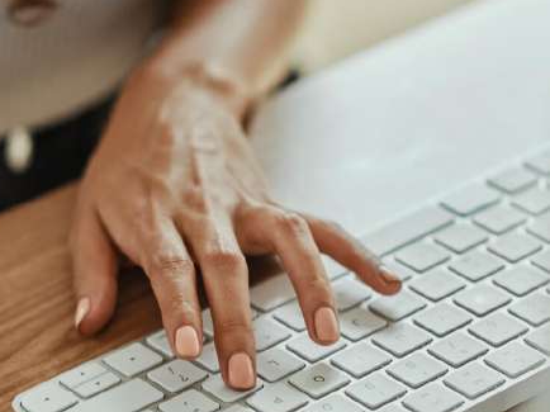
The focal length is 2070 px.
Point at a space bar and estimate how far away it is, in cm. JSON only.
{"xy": [407, 230], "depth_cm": 90.6}
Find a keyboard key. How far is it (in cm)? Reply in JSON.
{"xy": [105, 410], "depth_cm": 81.4}
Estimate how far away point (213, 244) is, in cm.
88.5
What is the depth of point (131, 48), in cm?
115.4
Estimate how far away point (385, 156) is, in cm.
97.9
